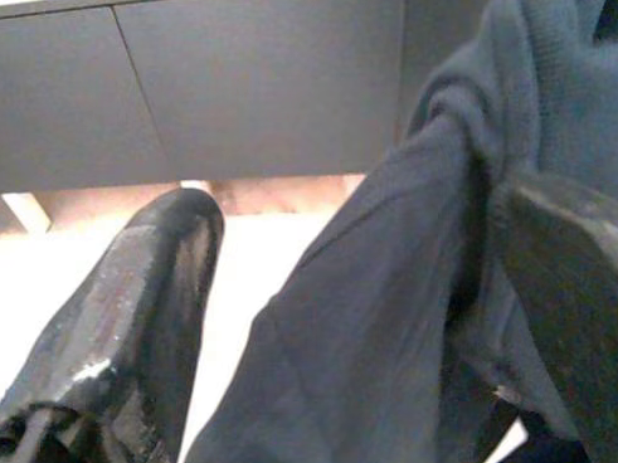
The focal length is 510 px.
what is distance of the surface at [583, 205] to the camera Around 7.7cm.
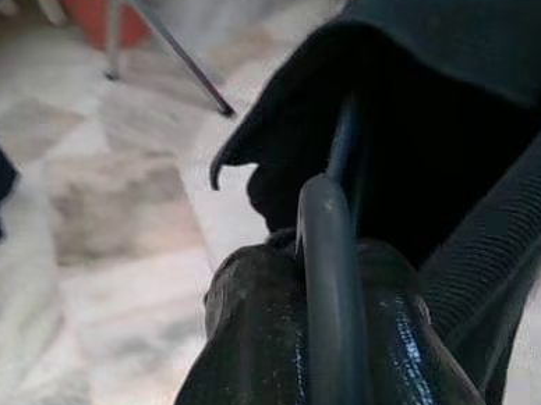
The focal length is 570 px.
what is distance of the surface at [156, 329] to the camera Around 102.4cm.
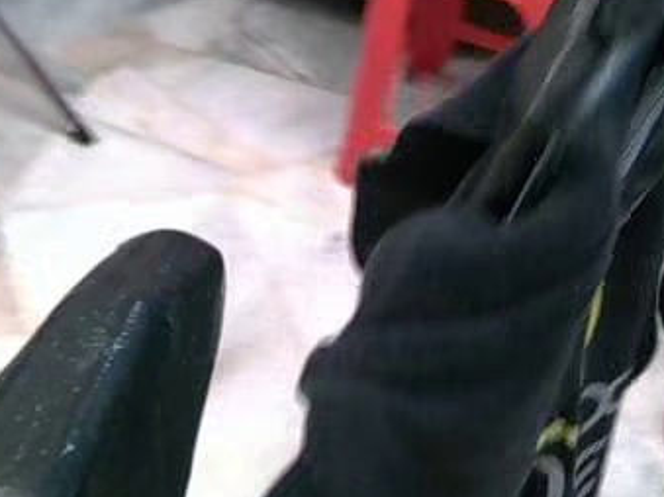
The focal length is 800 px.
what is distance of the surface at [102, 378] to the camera Around 6.7cm.
